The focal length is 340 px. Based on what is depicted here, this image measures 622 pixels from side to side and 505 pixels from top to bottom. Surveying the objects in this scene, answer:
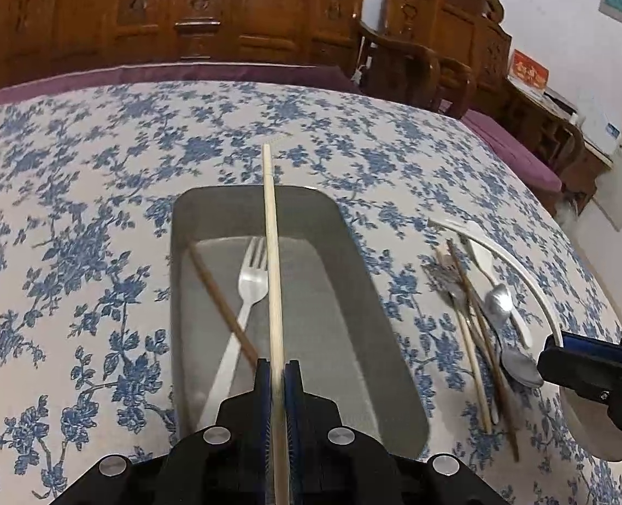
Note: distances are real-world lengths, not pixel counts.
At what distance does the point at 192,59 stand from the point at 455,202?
1.049 metres

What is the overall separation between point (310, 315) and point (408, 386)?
0.314 feet

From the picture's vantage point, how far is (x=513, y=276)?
347mm

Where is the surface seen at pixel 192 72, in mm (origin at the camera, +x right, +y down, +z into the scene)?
(-353, -575, 899)

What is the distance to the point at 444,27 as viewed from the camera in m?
1.148

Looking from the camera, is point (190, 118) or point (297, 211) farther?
point (190, 118)

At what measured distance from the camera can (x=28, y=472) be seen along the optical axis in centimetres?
11.1

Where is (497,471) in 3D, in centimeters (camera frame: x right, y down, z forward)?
(14.5, 15.6, 18.3)

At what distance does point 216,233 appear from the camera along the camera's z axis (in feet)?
0.871

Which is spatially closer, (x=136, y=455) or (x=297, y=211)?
(x=136, y=455)

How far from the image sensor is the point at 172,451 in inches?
2.60

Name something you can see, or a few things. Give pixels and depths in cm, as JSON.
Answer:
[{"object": "grey metal tray", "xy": [366, 297], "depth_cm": 21.6}, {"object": "brown chopstick", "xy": [218, 300], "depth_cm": 22.8}, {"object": "pale chopstick", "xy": [270, 253], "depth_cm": 16.6}]

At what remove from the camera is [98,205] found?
27.4 centimetres

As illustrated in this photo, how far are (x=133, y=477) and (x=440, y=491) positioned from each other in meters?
0.071

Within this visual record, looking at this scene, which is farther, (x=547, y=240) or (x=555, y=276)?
(x=547, y=240)

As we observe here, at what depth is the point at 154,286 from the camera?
22.9cm

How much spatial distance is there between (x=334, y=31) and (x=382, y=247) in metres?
1.137

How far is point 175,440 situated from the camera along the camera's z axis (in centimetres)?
15.9
